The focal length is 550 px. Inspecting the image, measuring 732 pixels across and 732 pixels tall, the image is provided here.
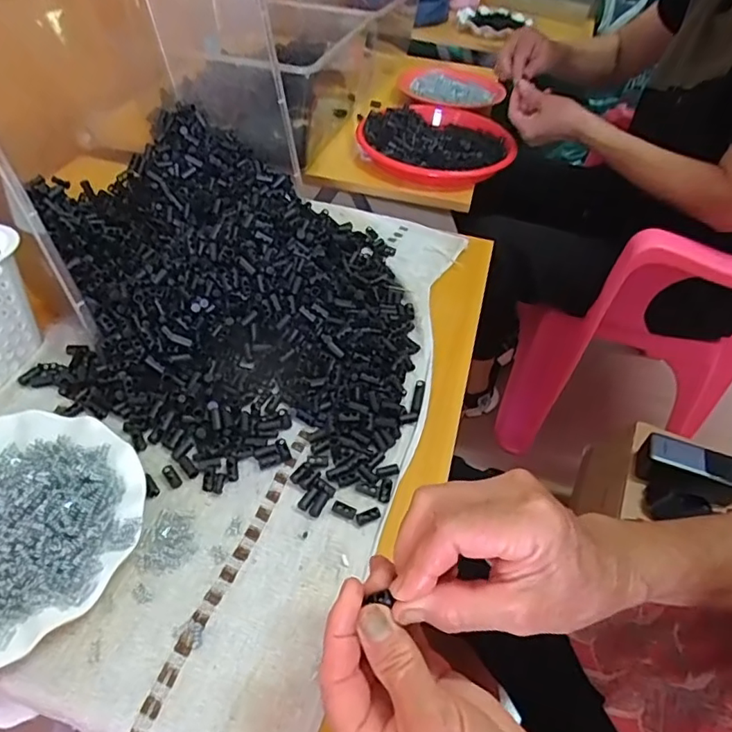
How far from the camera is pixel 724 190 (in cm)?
70.9

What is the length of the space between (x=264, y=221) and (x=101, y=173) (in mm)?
344

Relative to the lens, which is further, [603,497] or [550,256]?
[603,497]

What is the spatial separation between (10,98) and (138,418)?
1.772 ft

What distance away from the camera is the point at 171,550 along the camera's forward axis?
388 millimetres

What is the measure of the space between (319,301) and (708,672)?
0.42 metres

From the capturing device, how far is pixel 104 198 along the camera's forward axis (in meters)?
0.58

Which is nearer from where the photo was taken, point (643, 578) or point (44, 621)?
point (643, 578)

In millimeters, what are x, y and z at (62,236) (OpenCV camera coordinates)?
(-277, -118, 499)

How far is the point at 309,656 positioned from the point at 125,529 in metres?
0.15

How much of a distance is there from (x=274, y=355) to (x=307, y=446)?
3.91 inches

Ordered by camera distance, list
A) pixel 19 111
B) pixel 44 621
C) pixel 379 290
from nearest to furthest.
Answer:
pixel 44 621, pixel 379 290, pixel 19 111

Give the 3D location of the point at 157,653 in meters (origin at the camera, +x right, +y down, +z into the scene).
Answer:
(-0.132, 0.182, 0.344)

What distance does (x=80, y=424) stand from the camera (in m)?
0.43

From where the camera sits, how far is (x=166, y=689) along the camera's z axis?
13.07 inches

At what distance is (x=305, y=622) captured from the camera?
367mm

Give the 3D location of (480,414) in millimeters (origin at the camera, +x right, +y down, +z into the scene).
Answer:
(235, 101, 1127)

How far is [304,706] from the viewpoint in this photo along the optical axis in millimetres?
329

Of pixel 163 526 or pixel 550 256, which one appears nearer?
pixel 163 526

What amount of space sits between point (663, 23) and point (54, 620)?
1146mm

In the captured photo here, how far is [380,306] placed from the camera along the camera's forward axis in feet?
1.88

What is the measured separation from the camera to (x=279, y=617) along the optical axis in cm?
36.6

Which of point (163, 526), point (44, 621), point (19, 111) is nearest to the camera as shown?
point (44, 621)
